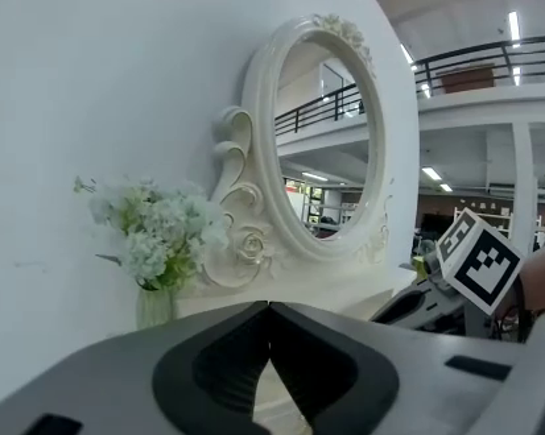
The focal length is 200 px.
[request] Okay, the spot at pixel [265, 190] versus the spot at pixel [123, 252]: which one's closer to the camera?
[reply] spot at pixel [123, 252]
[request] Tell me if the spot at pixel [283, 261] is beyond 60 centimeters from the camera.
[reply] No.
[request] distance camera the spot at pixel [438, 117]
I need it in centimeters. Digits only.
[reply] 218
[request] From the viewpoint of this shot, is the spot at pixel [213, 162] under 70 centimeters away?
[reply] Yes.
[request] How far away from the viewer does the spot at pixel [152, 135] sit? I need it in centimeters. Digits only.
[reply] 28
